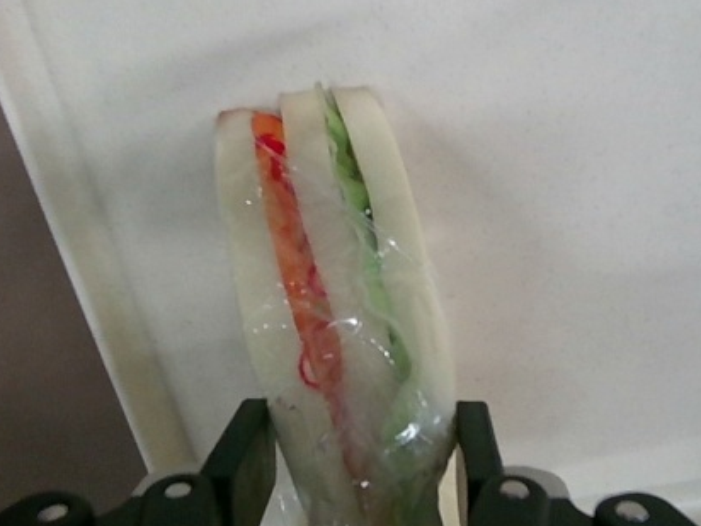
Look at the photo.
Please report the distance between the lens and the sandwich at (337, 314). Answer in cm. 15 centimetres.
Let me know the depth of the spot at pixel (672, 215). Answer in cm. 19 centimetres.
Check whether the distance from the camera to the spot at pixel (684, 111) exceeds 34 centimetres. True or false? False.
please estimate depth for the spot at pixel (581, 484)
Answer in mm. 233 millimetres.
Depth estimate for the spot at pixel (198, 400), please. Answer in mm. 237 millimetres.
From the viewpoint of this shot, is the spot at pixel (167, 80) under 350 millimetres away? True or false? True.
